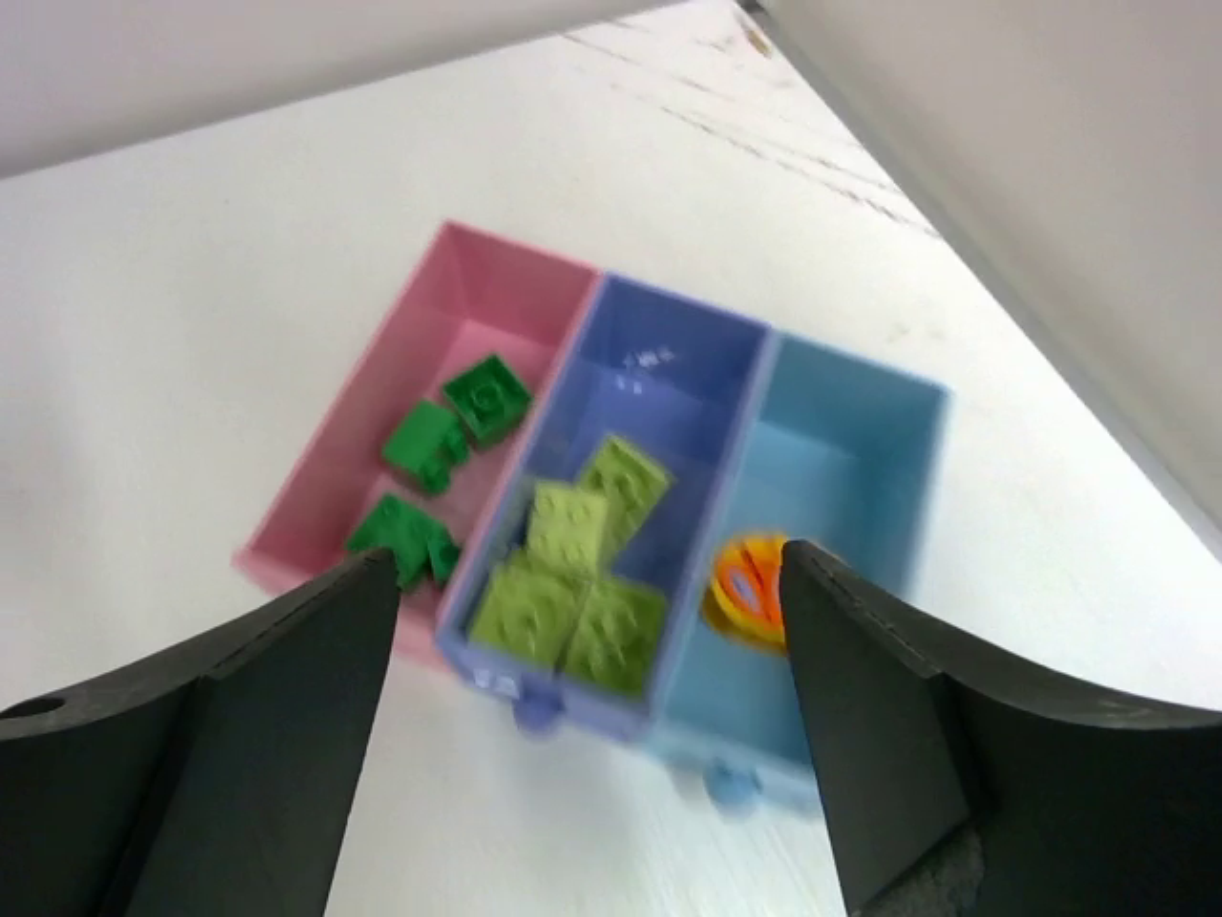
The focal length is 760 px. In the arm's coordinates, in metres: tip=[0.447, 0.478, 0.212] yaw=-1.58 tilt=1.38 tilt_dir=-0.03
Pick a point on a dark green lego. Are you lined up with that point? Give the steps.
Dark green lego: pixel (485, 392)
Spot straight below the gripper: (568, 683)
Gap right in the image: about -0.038 m
Gap up in the image: about 0.141 m
Image right, in the arm's axes = (cos(yaw), sin(yaw)) = (cos(-1.58), sin(-1.58)) = (-0.009, -1.000)
Image up, in the arm's axes = (-sin(yaw), cos(yaw)) = (1.000, -0.009)
Move = gap right * image right + gap up * image up = -0.038 * (-0.009, -1.000) + 0.141 * (1.000, -0.009) = (0.141, 0.037) m
Goal = tip + move = (0.447, 0.478) + (0.141, 0.037) = (0.588, 0.515) m
Distance to move = sqrt(0.141^2 + 0.037^2) = 0.146 m
Lined up (within 0.02 m)? 0.146 >= 0.02, so no
